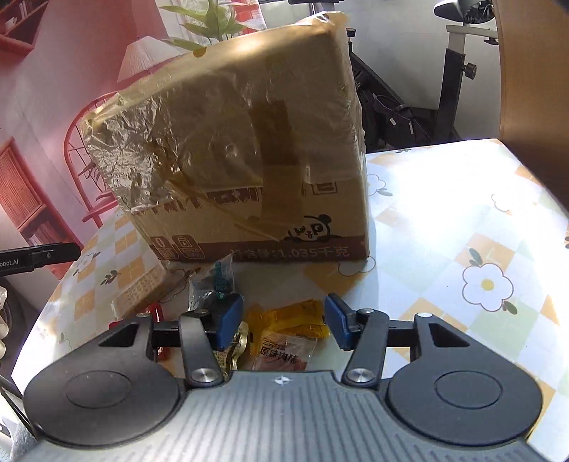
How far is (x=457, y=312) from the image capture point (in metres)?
0.186

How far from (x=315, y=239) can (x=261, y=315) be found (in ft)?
0.291

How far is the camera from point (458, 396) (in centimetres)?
4.1

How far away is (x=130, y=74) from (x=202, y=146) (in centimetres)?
78.6

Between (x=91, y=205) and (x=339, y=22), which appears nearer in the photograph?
(x=339, y=22)

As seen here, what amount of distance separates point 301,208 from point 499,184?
0.965 ft

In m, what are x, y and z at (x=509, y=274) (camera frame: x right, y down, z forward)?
(0.221, 0.039, 0.186)

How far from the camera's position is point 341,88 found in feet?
0.514

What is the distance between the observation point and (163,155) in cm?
22.3

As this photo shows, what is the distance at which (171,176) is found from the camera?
0.778ft

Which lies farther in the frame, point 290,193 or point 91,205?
point 91,205

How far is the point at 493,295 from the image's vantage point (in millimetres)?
181

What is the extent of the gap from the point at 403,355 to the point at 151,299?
0.285 meters

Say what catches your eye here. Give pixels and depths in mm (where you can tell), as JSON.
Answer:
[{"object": "dark packet", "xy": [213, 281], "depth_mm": 278}, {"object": "cracker pack", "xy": [142, 291], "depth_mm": 299}, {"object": "orange packet", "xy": [288, 320], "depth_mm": 222}, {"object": "wooden panel", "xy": [533, 89]}, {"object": "clear meat-snack packet", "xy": [284, 350]}]

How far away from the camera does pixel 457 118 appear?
35.77 inches

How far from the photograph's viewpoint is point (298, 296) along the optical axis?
0.257m

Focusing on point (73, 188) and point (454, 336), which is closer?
point (454, 336)

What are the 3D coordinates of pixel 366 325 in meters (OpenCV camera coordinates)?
(0.029, 0.031, 0.084)
